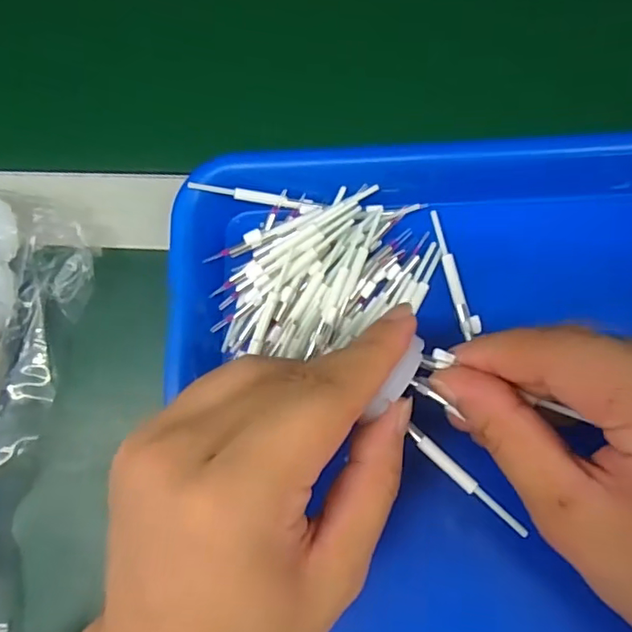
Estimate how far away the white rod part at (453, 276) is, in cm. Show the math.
Edge pixels: (434, 210), (473, 337)
Real size ≈ 6.2 cm
Size in pixels = √((473 - 434)² + (337 - 210)²) = 133 px
Focal length ≈ 560 px
Distance = focal length × real size / size in pixels = 560 × 6.2 / 133 = 26.1 cm
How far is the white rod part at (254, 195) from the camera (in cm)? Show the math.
Edge pixels: (187, 182), (320, 208)
Real size ≈ 6.4 cm
Size in pixels = √((320 - 187)² + (208 - 182)²) = 136 px
Distance = focal length × real size / size in pixels = 560 × 6.4 / 136 = 26.4 cm
